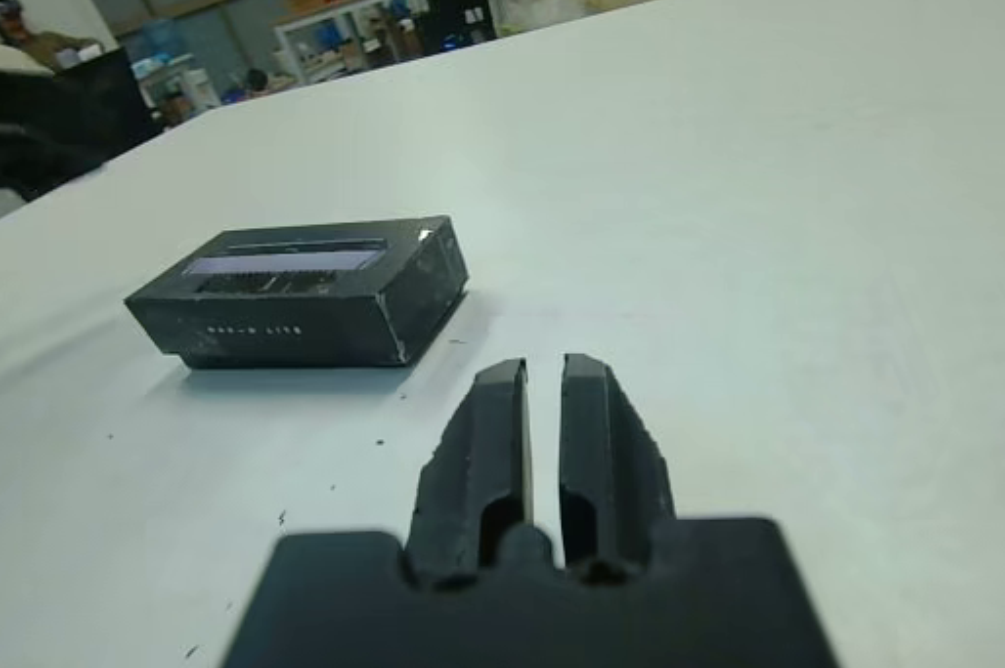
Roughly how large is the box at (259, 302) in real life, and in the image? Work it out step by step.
True size ≈ 12.5 cm
Edges: (132, 311), (464, 288)
Apparent size = sqrt((464 - 132)^2 + (311 - 288)^2) = 333 px
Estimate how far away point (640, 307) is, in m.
0.184
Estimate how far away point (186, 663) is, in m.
0.125
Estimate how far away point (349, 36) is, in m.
3.840
